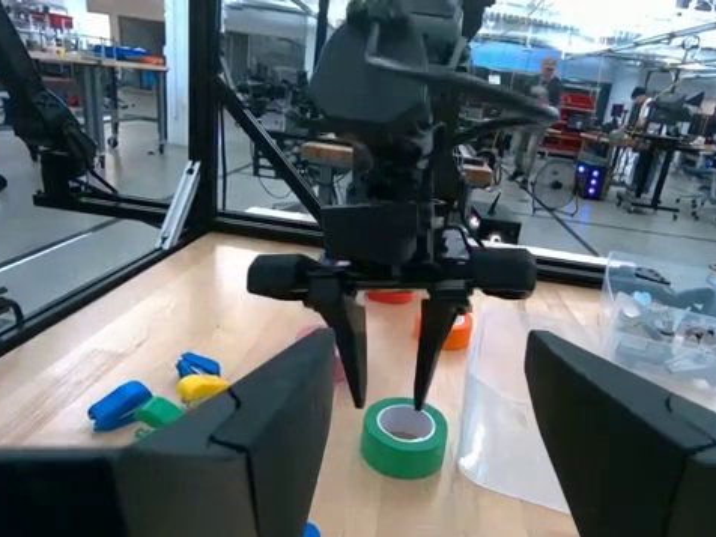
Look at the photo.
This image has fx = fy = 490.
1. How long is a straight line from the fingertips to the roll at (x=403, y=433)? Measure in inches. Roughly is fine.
10
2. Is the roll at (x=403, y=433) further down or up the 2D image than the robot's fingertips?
down
